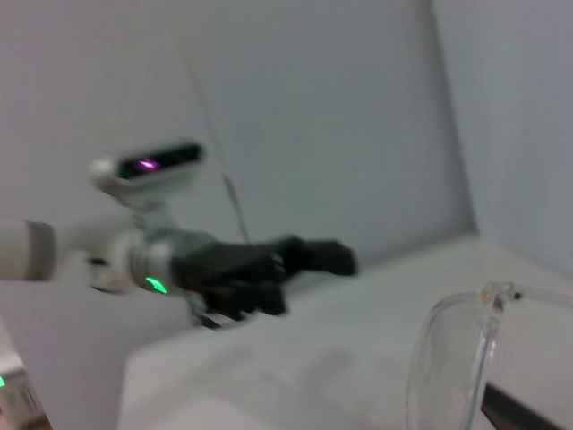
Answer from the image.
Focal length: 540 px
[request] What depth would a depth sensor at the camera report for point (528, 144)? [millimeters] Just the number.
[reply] 682
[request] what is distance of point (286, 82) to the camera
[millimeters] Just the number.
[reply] 782
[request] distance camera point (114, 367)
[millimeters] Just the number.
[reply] 846
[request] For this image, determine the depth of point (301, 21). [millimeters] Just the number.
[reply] 761
